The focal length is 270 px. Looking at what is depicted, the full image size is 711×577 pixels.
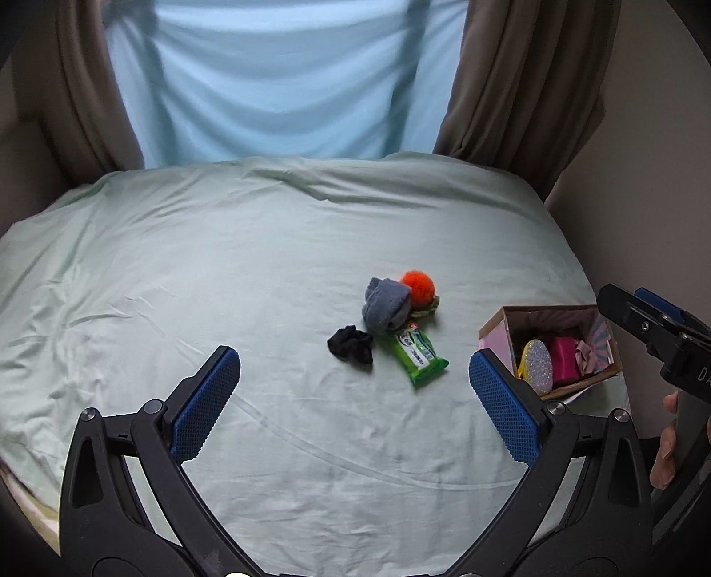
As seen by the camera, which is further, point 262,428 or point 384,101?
point 384,101

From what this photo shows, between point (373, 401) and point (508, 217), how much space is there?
0.64 meters

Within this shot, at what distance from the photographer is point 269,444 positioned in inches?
13.66

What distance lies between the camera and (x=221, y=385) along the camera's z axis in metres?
0.09

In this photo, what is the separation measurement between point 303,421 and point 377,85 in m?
0.99

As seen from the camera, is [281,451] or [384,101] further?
[384,101]

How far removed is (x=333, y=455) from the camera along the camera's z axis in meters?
0.35

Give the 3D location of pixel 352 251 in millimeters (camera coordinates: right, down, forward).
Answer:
(-3, -54, 578)

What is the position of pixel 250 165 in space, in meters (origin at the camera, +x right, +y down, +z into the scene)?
(-0.300, -0.326, 0.706)

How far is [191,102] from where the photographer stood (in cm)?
70.9

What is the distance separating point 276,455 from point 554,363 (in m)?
0.55

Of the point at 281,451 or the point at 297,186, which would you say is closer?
the point at 281,451

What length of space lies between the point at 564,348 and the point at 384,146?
0.94 meters

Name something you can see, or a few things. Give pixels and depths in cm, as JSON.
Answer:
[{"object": "green wipes packet", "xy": [419, 355], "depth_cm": 43.6}, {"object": "glittery round pouch", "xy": [537, 366], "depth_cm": 38.7}, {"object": "bed", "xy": [221, 267], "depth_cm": 52.2}, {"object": "orange pompom", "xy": [416, 286], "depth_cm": 48.1}, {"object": "open cardboard box", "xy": [493, 328], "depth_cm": 43.8}, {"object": "black scrunchie", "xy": [352, 345], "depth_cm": 43.5}]

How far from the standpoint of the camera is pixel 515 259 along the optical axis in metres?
0.61

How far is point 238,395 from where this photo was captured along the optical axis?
0.39 metres

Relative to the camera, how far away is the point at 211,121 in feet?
2.60

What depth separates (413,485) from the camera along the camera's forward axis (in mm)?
326
